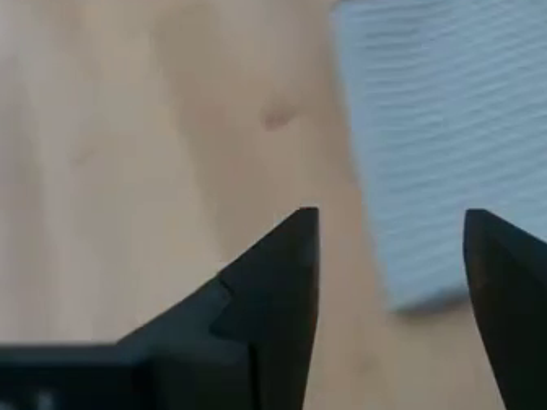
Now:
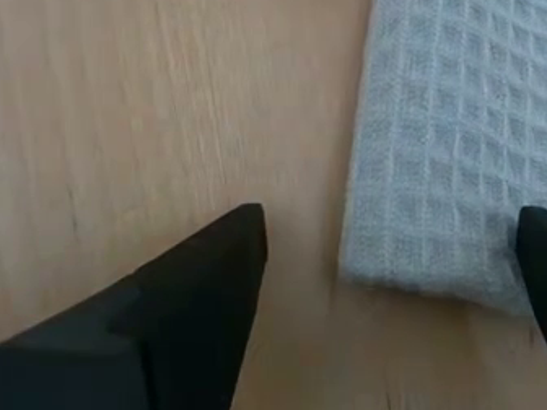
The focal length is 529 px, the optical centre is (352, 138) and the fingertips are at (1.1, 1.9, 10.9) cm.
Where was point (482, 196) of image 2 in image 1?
[442, 221]
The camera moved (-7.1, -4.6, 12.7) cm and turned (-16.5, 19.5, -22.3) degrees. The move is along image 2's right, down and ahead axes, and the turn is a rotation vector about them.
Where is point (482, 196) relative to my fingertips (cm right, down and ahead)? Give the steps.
In image 1: (442, 221)
Lens distortion: small
With the camera's turn undone = (442, 221) rotated by (16.5, -19.5, 22.3) degrees = (255, 63)
Shift in x = 255 - 482 = -227 px
Pixels from centre = 255 - 352 = -97 px
Depth = (focal length · move right - pixels from centre · move ahead) / shift = (529 · (-7.1) - (-97) · 12.7) / (-227) = (-3755.9 - (-1231.9)) / (-227) = -2524 / (-227) = 11.1 cm
Right of the camera = (x - centre x) · depth / focal length = (482 - 352) · 11.1 / 529 = 2.7 cm
Down from the camera = (y - centre y) · depth / focal length = (196 - 138) · 11.1 / 529 = 1.2 cm
Offset = (right, down, depth) - fingertips = (2.7, 1.2, 11.1) - (1.1, 1.9, 10.9) = (1.6, -0.7, 0.2) cm
Between the fingers? yes
